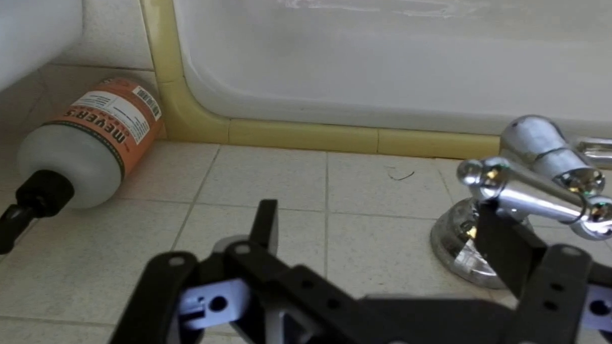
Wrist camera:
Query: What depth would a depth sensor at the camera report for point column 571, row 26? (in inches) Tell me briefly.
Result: Somewhere near 18 in.
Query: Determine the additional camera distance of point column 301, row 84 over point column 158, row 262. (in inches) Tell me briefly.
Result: Just about 11 in.
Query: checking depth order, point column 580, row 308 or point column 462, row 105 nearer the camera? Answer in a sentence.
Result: It's point column 580, row 308.
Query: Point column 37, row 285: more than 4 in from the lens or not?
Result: Yes
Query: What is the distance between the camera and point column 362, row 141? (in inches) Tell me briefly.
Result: Maybe 15 in.
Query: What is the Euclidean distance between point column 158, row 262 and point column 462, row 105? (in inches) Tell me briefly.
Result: Close to 14 in.
